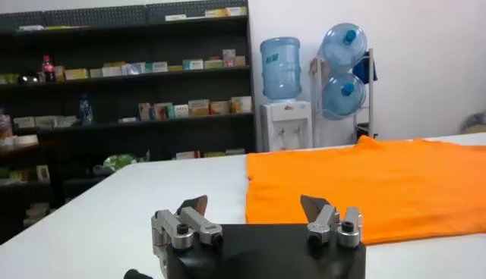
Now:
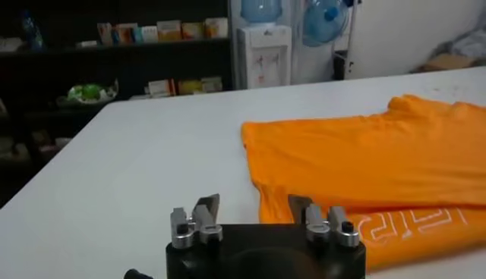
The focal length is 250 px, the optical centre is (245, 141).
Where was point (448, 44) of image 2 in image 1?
[478, 116]
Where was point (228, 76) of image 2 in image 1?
[251, 148]
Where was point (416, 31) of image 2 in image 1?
[440, 104]
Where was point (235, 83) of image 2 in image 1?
hidden
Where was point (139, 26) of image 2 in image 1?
[173, 105]
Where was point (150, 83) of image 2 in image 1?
[178, 154]
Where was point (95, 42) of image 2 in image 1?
[134, 118]
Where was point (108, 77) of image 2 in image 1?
[142, 150]
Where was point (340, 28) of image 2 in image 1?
[359, 102]
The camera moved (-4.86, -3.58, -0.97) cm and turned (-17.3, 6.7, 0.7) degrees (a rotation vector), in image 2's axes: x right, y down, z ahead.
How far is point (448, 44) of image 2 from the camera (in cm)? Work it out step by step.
In image 1: (478, 116)
Lens distortion: small
Corrected for the turn = (478, 116) rotated by (17.3, -6.7, -0.7) degrees = (443, 39)
Parallax in x = 443 - 448 = -5 px, too small to triangulate
Estimated depth ~ 212.7 cm
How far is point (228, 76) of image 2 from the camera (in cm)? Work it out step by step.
In image 1: (251, 148)
Lens distortion: small
Corrected for the turn = (251, 148) rotated by (17.3, -6.7, -0.7) degrees = (221, 71)
Parallax in x = 221 - 228 = -7 px, too small to triangulate
Estimated depth ~ 190.8 cm
